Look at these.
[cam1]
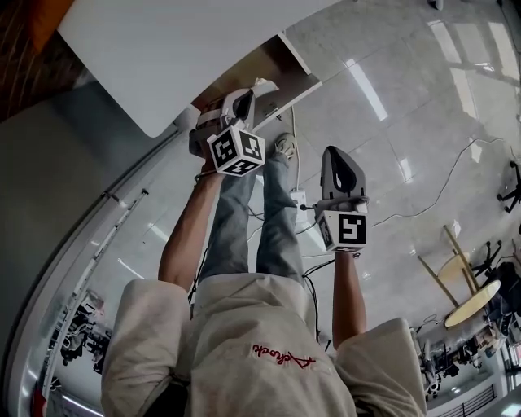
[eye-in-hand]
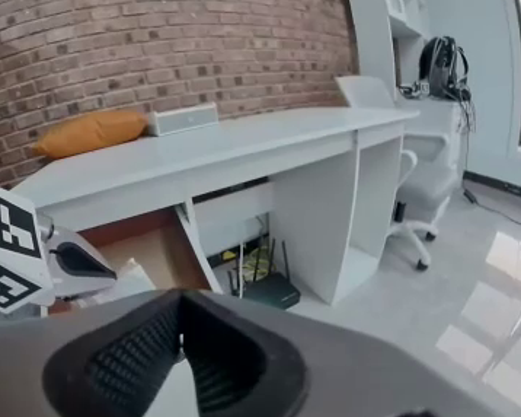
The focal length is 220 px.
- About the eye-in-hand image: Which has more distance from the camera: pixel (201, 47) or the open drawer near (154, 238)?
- pixel (201, 47)
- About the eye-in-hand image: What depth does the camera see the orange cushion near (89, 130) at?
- 49.9 cm
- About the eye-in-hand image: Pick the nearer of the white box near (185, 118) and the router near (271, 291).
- the white box
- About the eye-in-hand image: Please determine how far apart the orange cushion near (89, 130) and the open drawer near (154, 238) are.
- 40.6 cm
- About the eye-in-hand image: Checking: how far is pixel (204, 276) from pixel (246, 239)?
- 84.0 cm
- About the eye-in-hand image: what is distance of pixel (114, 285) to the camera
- 25.2 cm
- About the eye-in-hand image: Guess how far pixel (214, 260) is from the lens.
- 111.0 cm
